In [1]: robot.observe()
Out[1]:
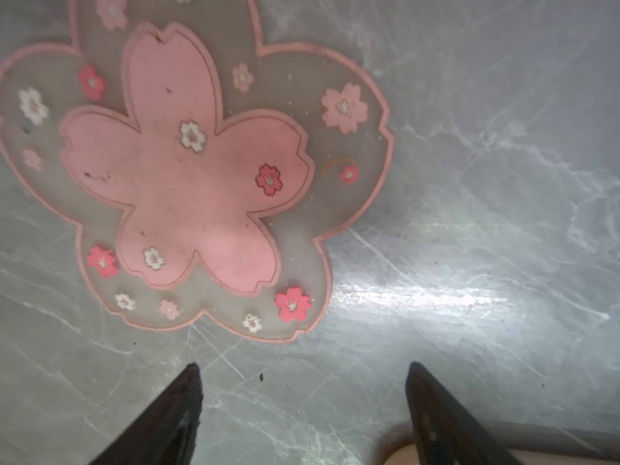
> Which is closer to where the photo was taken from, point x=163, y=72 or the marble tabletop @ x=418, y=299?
Point x=163, y=72.
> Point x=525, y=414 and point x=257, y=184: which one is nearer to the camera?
Point x=257, y=184.
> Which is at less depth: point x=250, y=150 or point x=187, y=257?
Point x=250, y=150.
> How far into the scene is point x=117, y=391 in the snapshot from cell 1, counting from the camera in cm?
~16 cm.
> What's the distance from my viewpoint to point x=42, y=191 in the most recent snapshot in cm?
~11 cm.
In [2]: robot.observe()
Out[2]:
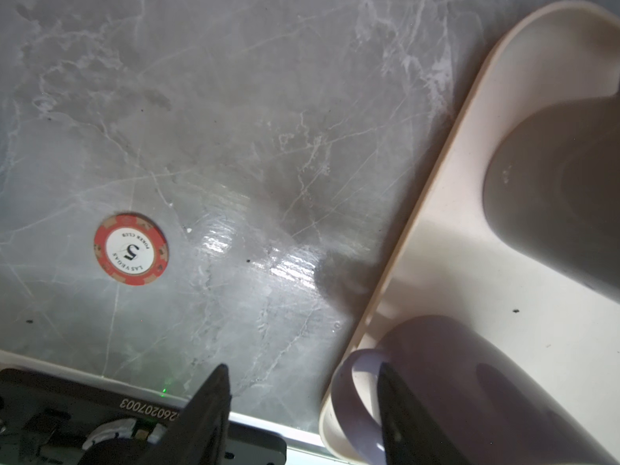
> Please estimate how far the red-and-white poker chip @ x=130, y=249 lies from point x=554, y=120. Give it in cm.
~22 cm.
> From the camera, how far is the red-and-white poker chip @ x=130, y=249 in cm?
~15 cm.
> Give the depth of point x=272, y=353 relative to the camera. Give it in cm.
~18 cm.
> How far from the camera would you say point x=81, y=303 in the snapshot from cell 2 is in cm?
~16 cm.
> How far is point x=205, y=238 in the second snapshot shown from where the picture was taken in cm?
~15 cm.
